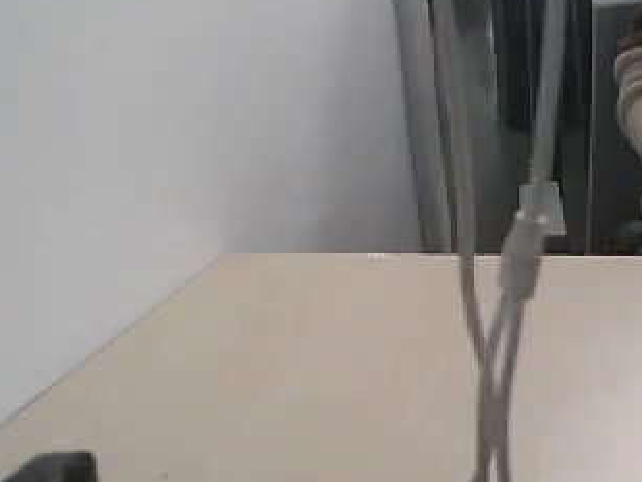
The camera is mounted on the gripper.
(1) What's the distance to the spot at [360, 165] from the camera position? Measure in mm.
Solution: 1149
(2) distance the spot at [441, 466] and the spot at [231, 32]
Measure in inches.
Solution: 18.9
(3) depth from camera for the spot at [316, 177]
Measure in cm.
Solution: 103.3
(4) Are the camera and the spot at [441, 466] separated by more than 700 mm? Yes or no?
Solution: no
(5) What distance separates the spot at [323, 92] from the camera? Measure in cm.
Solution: 105.3
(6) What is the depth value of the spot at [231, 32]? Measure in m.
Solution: 0.869
